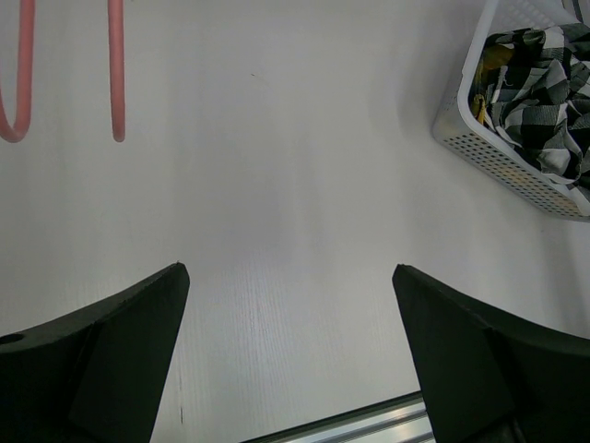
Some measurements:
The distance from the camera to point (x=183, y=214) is 0.401 m.
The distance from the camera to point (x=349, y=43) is 0.510 m.
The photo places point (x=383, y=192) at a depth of 0.491 m.
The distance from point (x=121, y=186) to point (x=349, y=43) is 0.365 m.
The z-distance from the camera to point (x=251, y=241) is 0.421 m.
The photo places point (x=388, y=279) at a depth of 0.474 m.
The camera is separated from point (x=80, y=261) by 0.361 m.
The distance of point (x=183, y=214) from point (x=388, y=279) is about 0.271 m.
